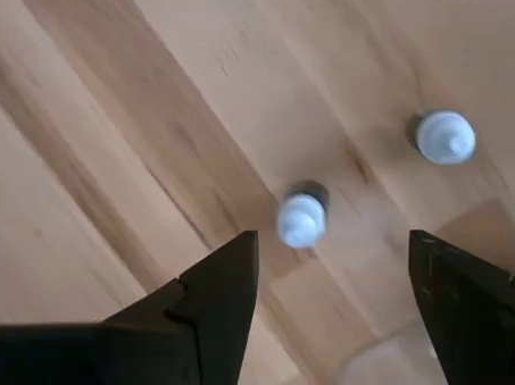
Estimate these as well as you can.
The white cap near x=300, y=218 lies roughly 1 inch from the fingertips.
